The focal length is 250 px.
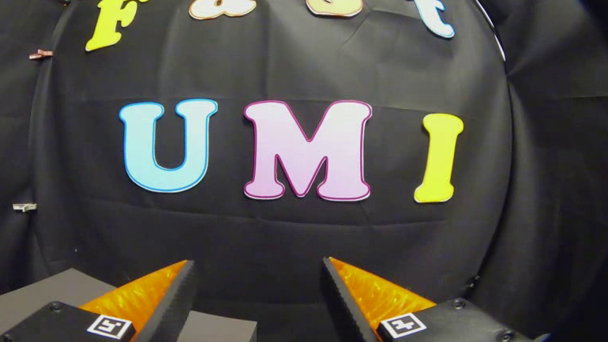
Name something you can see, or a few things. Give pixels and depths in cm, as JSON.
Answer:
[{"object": "black cloth wall", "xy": [271, 237], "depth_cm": 75.2}]

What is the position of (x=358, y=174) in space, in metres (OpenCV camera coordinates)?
(0.166, 0.012, 0.755)

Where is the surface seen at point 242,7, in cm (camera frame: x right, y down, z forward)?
(-18.2, -63.6, 67.3)

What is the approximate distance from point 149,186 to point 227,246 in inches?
13.18

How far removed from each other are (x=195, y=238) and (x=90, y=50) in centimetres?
93.6

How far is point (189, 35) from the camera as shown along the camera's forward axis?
66.5 cm

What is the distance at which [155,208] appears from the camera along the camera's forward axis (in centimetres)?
70.9

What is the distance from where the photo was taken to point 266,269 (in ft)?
2.496

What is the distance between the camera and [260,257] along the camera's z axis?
0.756 metres

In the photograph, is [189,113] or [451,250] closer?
[189,113]

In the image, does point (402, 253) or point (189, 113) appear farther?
point (402, 253)

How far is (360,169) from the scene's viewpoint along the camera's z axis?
0.753 metres

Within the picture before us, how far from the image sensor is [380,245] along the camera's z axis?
2.566ft

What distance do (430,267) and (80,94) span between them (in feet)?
5.010

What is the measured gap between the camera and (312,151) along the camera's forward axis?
738 mm

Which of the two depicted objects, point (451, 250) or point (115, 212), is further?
point (451, 250)

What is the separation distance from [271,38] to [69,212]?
1.075m

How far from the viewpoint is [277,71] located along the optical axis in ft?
2.322
